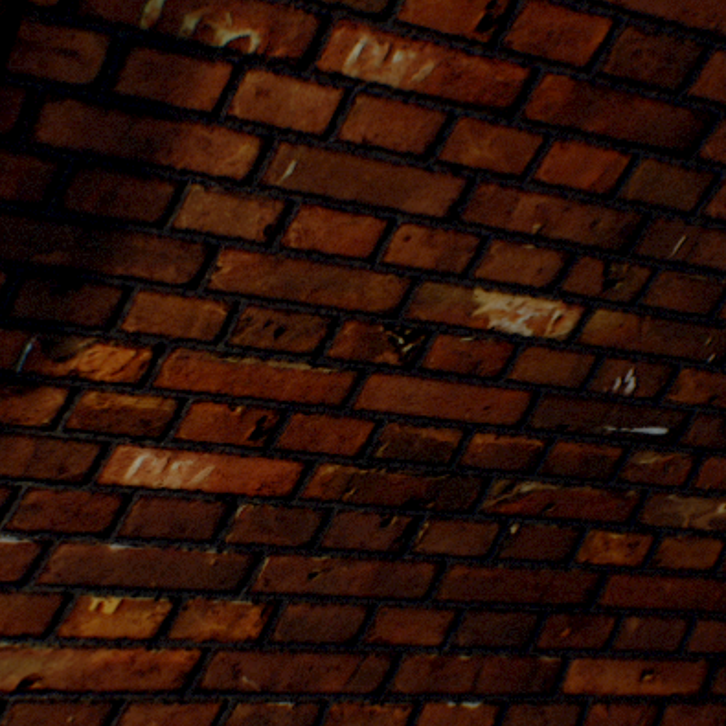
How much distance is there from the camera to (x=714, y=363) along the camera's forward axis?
1.29 meters

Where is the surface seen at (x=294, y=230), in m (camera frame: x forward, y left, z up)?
(1.00, 0.12, 0.21)

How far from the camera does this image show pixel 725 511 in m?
1.31

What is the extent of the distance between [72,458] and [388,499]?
557 millimetres

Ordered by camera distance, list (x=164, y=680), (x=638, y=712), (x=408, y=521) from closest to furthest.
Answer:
1. (x=164, y=680)
2. (x=408, y=521)
3. (x=638, y=712)

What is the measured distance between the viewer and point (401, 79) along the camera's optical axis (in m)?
1.00

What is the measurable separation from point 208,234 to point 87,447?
401mm

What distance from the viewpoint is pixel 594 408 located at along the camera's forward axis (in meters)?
1.21

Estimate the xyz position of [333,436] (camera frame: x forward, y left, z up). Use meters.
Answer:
(1.05, 0.06, -0.14)

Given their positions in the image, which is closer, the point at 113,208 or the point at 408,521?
the point at 113,208

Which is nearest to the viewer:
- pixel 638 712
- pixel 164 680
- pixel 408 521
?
pixel 164 680

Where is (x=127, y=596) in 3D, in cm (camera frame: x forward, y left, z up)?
(90, 39, -39)

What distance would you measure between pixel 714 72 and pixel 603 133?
0.20 m

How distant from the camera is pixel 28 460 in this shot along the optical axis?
0.88 meters

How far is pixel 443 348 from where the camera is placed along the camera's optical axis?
1105 mm

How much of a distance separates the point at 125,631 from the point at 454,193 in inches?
36.4

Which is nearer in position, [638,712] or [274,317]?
[274,317]

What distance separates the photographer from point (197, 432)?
0.97 meters

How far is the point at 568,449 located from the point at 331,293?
56 centimetres

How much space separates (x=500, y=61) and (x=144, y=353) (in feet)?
2.43

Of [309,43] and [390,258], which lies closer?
[309,43]

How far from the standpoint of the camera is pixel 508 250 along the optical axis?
1118 millimetres

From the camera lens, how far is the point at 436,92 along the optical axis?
1024mm
